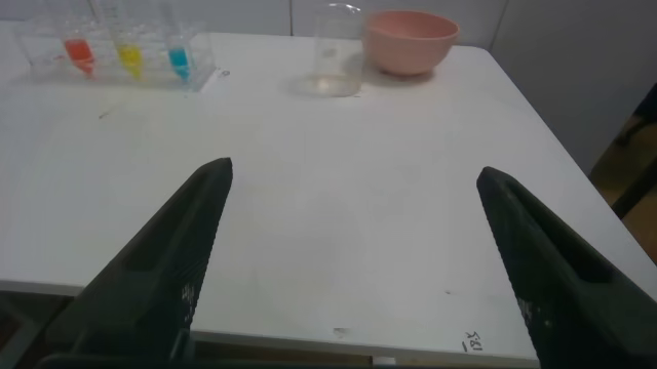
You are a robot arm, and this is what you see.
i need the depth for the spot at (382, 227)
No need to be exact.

12 in.

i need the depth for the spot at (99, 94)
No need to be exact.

19 in.

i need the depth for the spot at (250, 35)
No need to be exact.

26 in.

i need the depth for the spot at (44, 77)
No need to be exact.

20 in.

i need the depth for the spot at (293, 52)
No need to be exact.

24 in.

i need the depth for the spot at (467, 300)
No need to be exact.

10 in.

